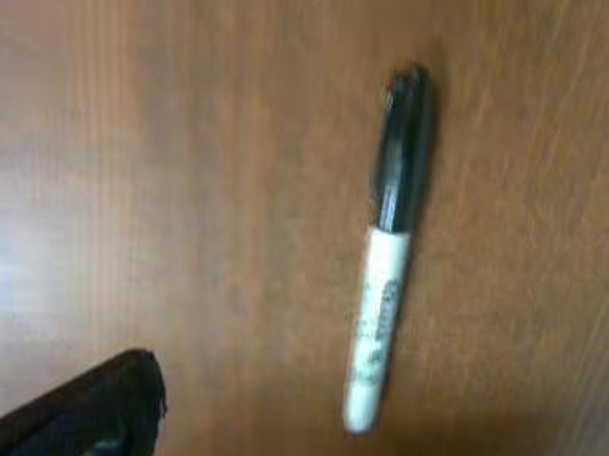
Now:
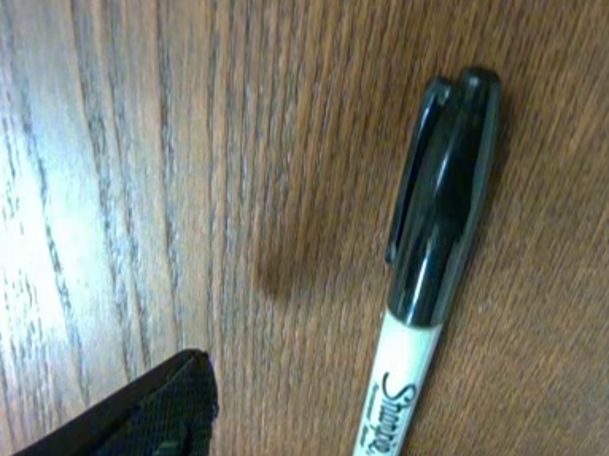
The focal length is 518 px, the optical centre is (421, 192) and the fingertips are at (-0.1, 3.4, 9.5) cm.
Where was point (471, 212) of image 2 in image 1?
[419, 151]
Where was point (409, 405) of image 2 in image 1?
[394, 297]
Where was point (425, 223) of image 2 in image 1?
[393, 166]
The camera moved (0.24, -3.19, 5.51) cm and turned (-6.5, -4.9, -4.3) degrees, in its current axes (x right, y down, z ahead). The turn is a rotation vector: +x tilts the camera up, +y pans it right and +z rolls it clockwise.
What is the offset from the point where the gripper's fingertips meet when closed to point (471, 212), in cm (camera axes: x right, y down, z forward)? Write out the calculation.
Match in image 1: (419, 151)
Lens distortion: small
With the camera's turn undone = (419, 151) rotated by (6.5, 4.9, 4.3) degrees = (469, 92)
Shift in y = 92 - 212 = -120 px
Pixels from centre = 92 - 192 = -100 px
Depth = (focal length * move down - pixels from centre * move ahead) / shift = (518 * (-3.19) - (-100) * 5.51) / (-120) = (-1652.42 - (-551)) / (-120) = -1101.42 / (-120) = 9.2 cm
Right of the camera = (x - centre x) * depth / focal length = (471 - 421) * 9.2 / 518 = 0.9 cm
Down from the camera = (y - centre y) * depth / focal length = (212 - 192) * 9.2 / 518 = 0.4 cm
Offset = (right, down, depth) - fingertips = (0.9, 0.4, 9.2) - (-0.1, 3.4, 9.5) = (1.0, -3.0, -0.3) cm
Between the fingers? no
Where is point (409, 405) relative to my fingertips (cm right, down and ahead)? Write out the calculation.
Match in image 1: (394, 297)
Lens distortion: small
With the camera's turn undone = (394, 297) rotated by (6.5, 4.9, 4.3) degrees = (433, 236)
Shift in y = 236 - 405 = -169 px
Pixels from centre = 236 - 192 = 44 px
Depth = (focal length * move down - pixels from centre * move ahead) / shift = (518 * (-3.19) - 44 * 5.51) / (-169) = (-1652.42 - 242.44) / (-169) = -1894.86 / (-169) = 11.2 cm
Right of the camera = (x - centre x) * depth / focal length = (409 - 421) * 11.2 / 518 = -0.3 cm
Down from the camera = (y - centre y) * depth / focal length = (405 - 192) * 11.2 / 518 = 4.6 cm
Offset = (right, down, depth) - fingertips = (-0.3, 4.6, 11.2) - (-0.1, 3.4, 9.5) = (-0.2, 1.2, 1.7) cm
Between the fingers? no
